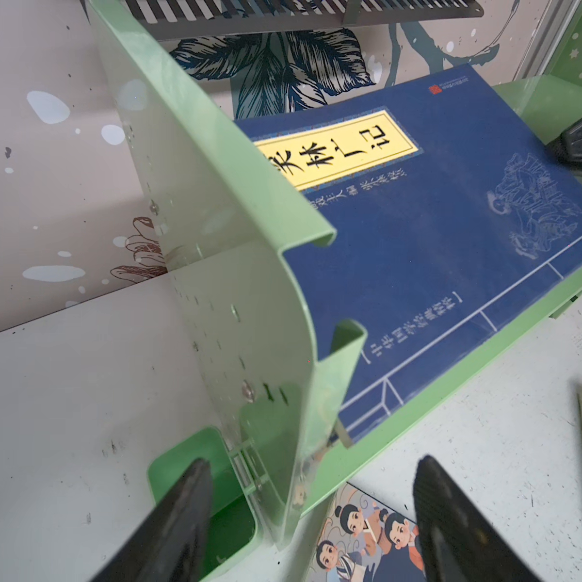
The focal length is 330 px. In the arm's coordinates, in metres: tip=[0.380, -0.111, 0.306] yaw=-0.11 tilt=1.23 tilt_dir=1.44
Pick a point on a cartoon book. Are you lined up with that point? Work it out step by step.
Cartoon book: at (367, 548)
Going straight down, the gripper lands at: (309, 473)
Gap right in the image ≈ 0.070 m
Gap up in the image ≈ 0.014 m, after correcting for the viewing angle (in raw pixels, the point is below the landing spot)
Image right, in the arm's axes = (cos(yaw), sin(yaw)) = (cos(-0.11), sin(-0.11)) = (0.994, -0.110)
Image up, in the arm's axes = (-sin(yaw), cos(yaw)) = (0.110, 0.994)
Move = gap right · image right + gap up · image up = 0.070 · (0.994, -0.110) + 0.014 · (0.110, 0.994) = (0.071, 0.006) m
Goal = tip + move = (0.380, -0.111) + (0.071, 0.006) = (0.451, -0.105) m
Distance to move = √(0.071² + 0.006²) = 0.071 m
Lined up (within 0.02 m)? 0.071 ≥ 0.02, so no
